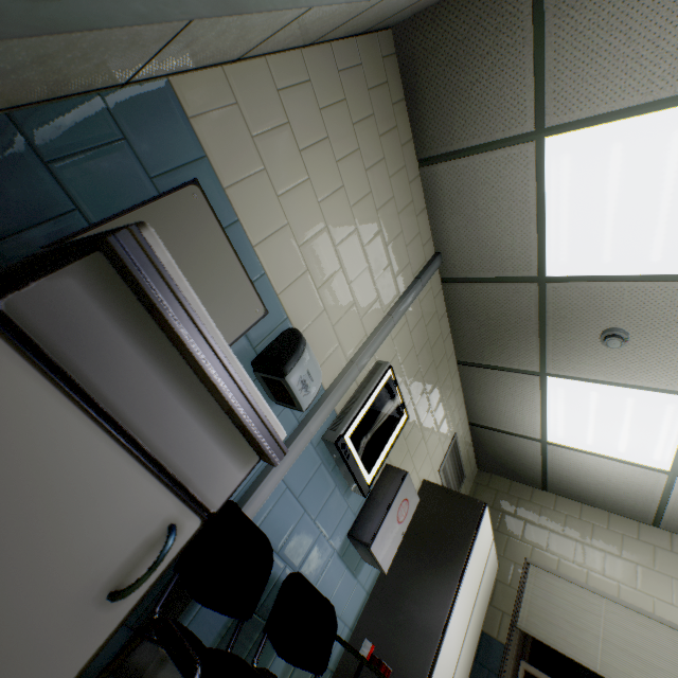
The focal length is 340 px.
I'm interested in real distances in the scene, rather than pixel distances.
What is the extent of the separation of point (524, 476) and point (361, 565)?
2737 millimetres

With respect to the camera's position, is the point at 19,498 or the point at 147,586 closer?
the point at 19,498

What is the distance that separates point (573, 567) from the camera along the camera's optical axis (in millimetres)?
3527

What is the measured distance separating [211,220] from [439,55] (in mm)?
1853

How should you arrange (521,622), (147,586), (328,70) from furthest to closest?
(521,622), (328,70), (147,586)

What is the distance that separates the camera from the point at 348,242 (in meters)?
2.00

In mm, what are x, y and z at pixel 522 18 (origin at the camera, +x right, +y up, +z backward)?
(968, 1688, -1786)

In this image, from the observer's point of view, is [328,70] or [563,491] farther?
[563,491]

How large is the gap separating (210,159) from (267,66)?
0.54 m

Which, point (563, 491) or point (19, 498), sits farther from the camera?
point (563, 491)

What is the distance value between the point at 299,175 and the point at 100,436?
145 cm

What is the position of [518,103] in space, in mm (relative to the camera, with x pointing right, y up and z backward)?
(1065, 1397, -2010)

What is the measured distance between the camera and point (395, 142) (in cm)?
229

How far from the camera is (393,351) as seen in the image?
8.34 ft

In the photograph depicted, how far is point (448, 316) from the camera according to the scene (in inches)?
129

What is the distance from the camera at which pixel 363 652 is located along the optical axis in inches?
83.7

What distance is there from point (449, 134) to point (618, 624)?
14.5 ft

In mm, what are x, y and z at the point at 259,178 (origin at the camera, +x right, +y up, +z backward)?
(-348, 699, -1477)

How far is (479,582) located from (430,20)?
13.3ft

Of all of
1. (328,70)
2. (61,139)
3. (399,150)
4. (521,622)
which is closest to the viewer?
(61,139)

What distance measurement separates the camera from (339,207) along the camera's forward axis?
6.25 feet

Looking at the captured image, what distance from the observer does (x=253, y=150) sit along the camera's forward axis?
144cm

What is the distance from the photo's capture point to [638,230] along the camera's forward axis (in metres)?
2.08
